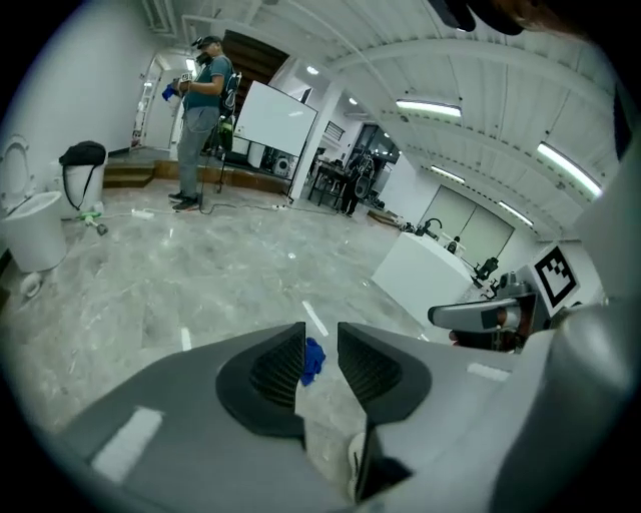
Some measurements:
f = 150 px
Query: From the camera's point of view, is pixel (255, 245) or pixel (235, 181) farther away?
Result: pixel (235, 181)
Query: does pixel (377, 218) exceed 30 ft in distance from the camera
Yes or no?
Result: No.
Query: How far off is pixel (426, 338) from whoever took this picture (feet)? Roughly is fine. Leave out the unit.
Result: 3
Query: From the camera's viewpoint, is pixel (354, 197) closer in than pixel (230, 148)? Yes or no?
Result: No.
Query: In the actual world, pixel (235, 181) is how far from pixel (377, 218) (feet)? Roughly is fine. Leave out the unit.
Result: 15
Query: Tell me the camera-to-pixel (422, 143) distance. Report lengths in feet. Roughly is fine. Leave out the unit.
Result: 11
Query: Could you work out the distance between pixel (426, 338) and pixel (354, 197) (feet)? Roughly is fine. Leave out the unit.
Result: 10
